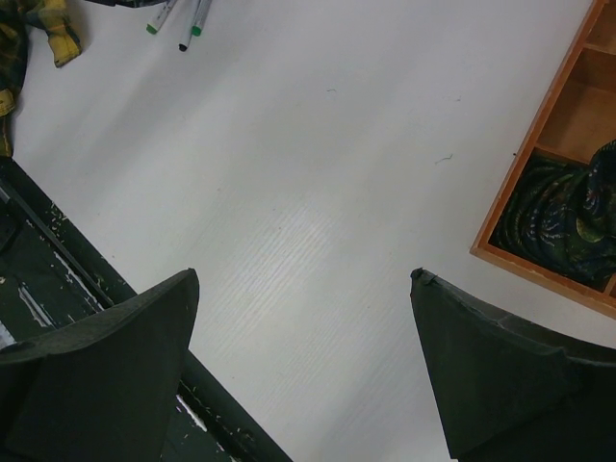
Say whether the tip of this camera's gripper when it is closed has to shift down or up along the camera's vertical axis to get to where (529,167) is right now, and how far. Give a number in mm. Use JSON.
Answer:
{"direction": "up", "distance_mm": 66}

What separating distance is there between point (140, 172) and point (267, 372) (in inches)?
10.83

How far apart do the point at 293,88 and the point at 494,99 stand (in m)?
0.199

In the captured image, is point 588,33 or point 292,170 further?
point 292,170

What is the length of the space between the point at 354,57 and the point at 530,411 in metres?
0.382

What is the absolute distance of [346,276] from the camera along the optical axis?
0.356m

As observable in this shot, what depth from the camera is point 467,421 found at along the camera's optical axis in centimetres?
9.9

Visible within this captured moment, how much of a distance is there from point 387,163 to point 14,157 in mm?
508

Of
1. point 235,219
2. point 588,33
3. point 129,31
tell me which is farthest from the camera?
point 129,31

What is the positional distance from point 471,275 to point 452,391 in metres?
0.238

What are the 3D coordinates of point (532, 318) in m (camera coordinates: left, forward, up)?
(-0.185, 0.306, -0.070)

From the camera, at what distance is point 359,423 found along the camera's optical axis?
1.094 ft

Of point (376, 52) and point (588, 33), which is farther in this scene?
point (376, 52)

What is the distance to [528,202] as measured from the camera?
0.904 ft

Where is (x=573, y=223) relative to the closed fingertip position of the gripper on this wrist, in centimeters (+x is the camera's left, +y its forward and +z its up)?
(-18.1, 10.2, 2.3)

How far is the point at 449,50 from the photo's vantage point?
0.358 meters

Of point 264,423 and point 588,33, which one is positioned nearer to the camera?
point 588,33

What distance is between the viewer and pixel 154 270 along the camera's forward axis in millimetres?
420

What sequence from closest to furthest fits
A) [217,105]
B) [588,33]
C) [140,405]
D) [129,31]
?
[140,405] → [588,33] → [217,105] → [129,31]

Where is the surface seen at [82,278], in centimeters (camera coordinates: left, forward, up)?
(27.2, 44.9, -5.6)

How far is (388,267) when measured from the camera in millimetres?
346

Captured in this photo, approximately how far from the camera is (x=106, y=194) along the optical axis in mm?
457

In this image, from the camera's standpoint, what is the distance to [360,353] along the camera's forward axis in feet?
1.122

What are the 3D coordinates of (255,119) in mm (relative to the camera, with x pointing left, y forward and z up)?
(57, 410, 123)

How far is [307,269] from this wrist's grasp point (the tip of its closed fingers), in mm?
220

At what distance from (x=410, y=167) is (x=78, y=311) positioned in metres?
0.408

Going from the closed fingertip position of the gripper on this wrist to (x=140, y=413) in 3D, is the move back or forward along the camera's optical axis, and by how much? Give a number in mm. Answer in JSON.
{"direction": "back", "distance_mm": 52}
